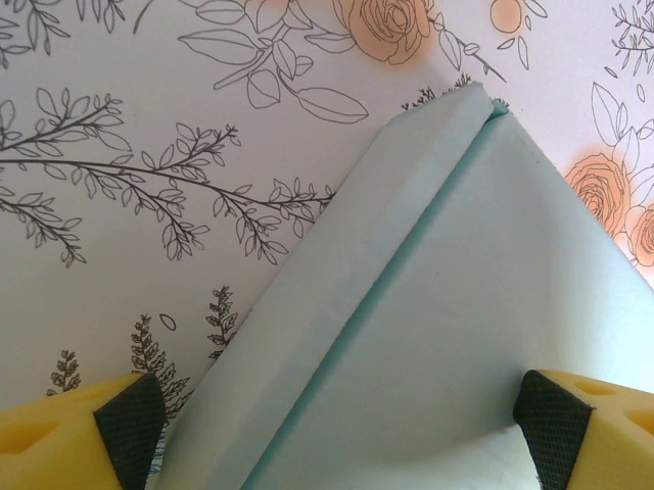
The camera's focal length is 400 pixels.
Report the point-to-point distance between the point at (x=218, y=210) and the point at (x=150, y=383). In inches, please.
Answer: 1.7
For this image, determine the depth of the point at (x=150, y=383). In inches, please.
Answer: 3.5
How far do you reckon the point at (x=326, y=232) is from the point at (x=15, y=413) in inches?
Answer: 2.8
What's the straight distance from the point at (x=281, y=198) over to the point at (x=209, y=369) in inches?
Answer: 1.9
